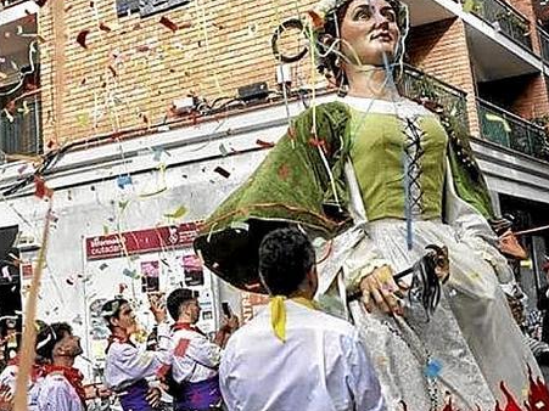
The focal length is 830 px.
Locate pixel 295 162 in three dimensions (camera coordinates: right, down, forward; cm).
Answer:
(6, -13, 256)

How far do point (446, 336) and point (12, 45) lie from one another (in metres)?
13.0

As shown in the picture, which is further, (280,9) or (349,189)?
(280,9)

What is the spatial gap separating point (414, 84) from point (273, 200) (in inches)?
419

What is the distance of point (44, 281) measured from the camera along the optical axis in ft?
39.4

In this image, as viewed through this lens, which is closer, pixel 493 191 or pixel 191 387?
pixel 191 387

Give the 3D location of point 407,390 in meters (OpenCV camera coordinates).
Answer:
(0.37, 0.53, 2.40)

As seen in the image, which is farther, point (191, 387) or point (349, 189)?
point (191, 387)

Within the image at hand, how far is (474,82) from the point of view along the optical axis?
15117 millimetres

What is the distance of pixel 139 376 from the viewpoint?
627 cm

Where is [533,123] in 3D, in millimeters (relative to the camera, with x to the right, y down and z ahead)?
(5452, -1738, 17891)

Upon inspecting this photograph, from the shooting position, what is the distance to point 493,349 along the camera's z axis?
2.53m

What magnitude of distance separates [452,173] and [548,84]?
17.8m

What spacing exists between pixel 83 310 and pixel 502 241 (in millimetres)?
9535

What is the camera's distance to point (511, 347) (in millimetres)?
2570

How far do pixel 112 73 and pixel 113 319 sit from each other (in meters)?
5.34

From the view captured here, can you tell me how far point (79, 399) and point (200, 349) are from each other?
3.16ft

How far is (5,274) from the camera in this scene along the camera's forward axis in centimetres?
1345

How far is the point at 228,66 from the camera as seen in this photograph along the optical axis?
10811mm

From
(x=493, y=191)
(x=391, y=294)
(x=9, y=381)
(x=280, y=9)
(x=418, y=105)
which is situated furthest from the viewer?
(x=493, y=191)

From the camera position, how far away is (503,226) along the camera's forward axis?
3.03 m

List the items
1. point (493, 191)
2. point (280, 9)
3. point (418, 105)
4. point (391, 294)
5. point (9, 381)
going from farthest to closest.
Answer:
point (493, 191)
point (280, 9)
point (9, 381)
point (418, 105)
point (391, 294)

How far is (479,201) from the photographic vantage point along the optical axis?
9.45 feet
